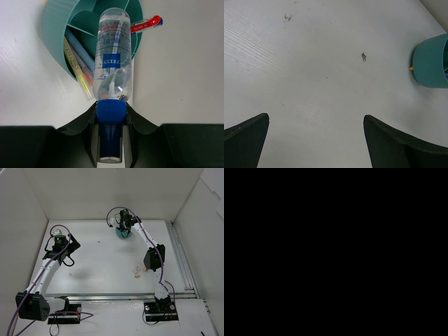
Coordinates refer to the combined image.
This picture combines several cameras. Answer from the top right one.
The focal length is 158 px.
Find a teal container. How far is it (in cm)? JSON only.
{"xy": [435, 60], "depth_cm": 38.7}
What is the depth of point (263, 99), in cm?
29.1
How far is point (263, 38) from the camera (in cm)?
28.6
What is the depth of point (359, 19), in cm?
37.7
